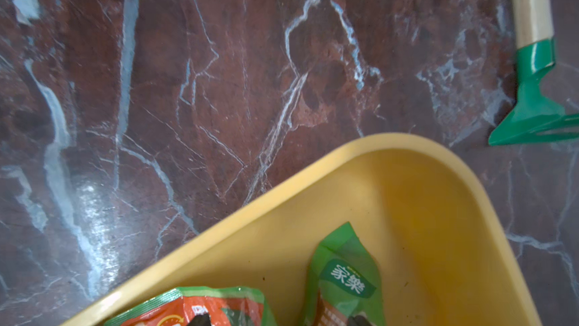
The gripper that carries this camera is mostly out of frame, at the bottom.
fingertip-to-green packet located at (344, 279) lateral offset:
3.7 centimetres right
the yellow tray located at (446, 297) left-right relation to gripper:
Right
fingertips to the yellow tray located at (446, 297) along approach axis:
3.3 centimetres
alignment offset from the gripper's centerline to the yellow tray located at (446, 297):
10.0 centimetres right / 2.3 centimetres down
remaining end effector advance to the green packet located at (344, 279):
3.3 centimetres
